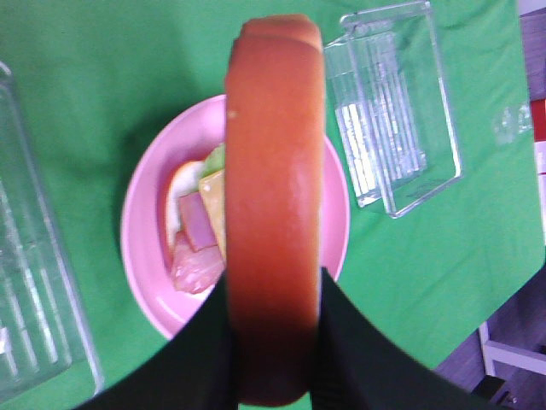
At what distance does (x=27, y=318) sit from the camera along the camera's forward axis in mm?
267

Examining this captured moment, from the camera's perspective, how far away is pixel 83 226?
29.0 cm

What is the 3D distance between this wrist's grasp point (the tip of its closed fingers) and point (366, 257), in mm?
357

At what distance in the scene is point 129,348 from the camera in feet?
1.001

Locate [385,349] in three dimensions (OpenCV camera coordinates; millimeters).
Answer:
(21, 29, 77)

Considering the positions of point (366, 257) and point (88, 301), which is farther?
point (366, 257)

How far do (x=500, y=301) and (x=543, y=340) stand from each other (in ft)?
6.340

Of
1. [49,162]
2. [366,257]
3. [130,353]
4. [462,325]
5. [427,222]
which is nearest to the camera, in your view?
[49,162]

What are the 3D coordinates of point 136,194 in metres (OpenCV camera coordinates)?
(-0.092, 0.005, 0.288)

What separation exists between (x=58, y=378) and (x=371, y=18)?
0.394 metres

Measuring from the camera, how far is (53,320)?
0.275 meters

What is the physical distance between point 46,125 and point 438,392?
0.938 feet

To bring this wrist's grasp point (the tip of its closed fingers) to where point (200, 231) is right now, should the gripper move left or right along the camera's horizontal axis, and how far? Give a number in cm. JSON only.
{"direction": "left", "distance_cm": 5.1}

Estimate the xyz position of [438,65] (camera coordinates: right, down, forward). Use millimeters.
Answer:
(205, -148, 521)

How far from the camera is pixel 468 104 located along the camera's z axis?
0.591m

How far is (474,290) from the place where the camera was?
589mm

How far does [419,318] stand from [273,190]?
1.632 ft

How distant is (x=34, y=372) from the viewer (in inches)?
10.59

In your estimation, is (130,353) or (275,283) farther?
(130,353)

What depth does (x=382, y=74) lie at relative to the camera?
1.580 ft

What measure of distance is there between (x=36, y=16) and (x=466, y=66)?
53.0cm

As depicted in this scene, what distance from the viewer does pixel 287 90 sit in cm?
7.5

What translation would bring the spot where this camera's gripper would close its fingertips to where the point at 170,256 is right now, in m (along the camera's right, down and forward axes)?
(-0.072, 0.019, 0.182)

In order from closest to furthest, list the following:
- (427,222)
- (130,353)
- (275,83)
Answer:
(275,83)
(130,353)
(427,222)

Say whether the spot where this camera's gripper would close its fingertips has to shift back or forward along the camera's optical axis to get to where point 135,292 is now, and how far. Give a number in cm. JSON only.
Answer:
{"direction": "forward", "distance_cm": 16.1}

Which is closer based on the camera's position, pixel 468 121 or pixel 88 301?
pixel 88 301
